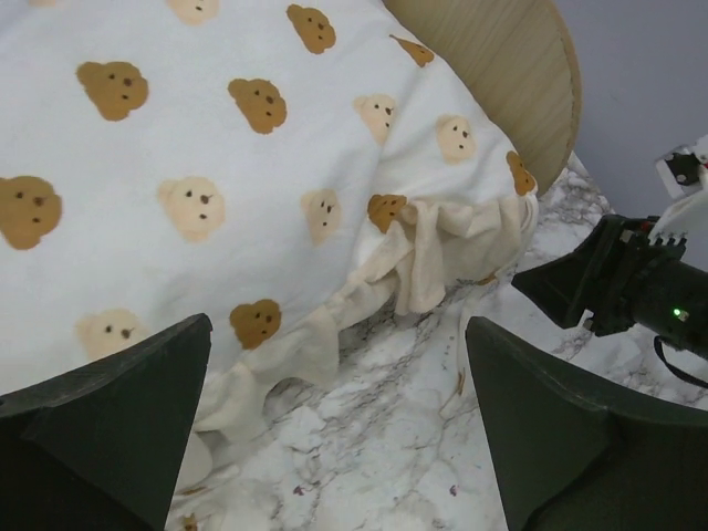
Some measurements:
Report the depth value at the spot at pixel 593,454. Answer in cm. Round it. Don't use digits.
seven centimetres
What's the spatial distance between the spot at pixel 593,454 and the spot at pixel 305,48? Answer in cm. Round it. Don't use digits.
thirty-one centimetres
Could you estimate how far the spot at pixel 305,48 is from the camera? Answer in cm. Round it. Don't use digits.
thirty-one centimetres
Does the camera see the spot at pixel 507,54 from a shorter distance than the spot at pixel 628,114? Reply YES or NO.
YES
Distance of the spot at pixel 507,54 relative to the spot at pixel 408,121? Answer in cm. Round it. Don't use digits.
thirteen centimetres
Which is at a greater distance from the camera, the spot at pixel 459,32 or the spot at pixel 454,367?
the spot at pixel 454,367
